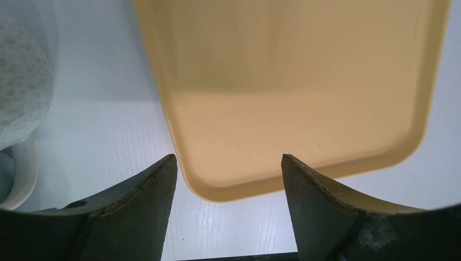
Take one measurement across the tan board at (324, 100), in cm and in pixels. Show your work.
Physical span ≈ 23.6 cm
Endpoints: (161, 100), (430, 100)
Span in pixels = 430 − 161 = 269 px
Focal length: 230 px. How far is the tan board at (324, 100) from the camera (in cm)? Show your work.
Distance = focal length × physical span ÷ span in pixels = 230 × 23.6 ÷ 269 = 20.2 cm
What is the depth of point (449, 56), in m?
0.20
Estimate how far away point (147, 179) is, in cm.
10.1
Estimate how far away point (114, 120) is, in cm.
18.8
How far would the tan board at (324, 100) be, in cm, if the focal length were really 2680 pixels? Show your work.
Distance = focal length × physical span ÷ span in pixels = 2680 × 23.6 ÷ 269 = 235.1 cm
